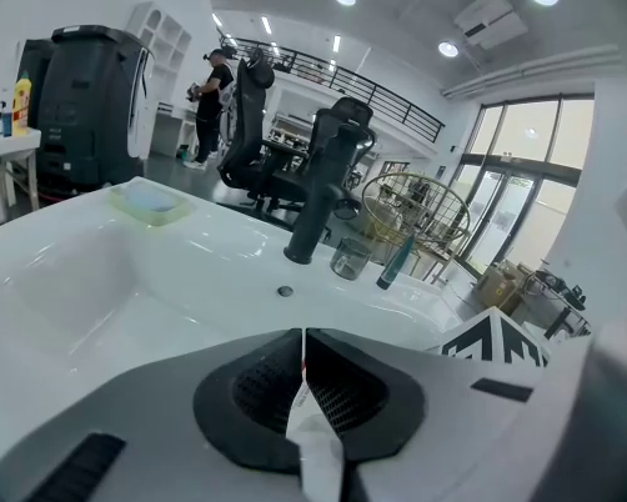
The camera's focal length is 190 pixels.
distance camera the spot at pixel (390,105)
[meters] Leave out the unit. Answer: 4.197
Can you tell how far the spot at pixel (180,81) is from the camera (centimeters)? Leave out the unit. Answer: 175.3
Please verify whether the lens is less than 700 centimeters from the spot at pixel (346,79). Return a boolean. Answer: True
